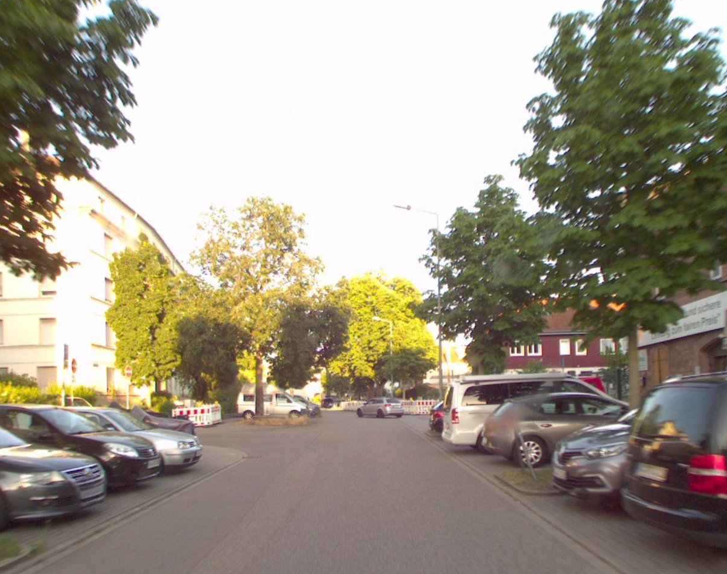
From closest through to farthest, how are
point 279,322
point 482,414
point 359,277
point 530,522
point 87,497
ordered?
point 530,522, point 87,497, point 482,414, point 279,322, point 359,277

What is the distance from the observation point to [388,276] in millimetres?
76362

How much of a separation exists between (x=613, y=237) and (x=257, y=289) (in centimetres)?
2718

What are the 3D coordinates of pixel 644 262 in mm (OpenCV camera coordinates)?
(4344, -337, 9325)

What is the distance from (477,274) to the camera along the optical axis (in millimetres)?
20316

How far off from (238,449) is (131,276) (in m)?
20.0

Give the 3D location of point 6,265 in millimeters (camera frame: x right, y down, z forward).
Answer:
(-4794, -253, 8031)

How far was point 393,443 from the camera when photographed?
1807 centimetres

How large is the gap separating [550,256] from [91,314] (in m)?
34.3

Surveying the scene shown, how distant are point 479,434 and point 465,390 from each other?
1146 millimetres

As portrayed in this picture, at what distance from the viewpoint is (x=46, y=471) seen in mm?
7018

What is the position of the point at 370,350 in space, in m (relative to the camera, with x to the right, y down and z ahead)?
(0.78, 7.37, 68.17)

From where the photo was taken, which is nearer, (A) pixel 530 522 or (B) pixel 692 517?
(B) pixel 692 517

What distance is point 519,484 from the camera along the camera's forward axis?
29.3 feet

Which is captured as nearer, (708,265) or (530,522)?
(530,522)

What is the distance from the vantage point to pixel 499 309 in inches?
843

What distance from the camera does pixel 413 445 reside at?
17.4 meters

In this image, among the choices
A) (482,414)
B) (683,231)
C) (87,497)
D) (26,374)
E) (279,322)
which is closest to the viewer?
(87,497)

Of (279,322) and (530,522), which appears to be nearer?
(530,522)

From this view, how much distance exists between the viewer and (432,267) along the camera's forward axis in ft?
72.7

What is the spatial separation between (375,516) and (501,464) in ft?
18.5

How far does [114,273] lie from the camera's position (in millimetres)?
35269

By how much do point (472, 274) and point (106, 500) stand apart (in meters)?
14.8
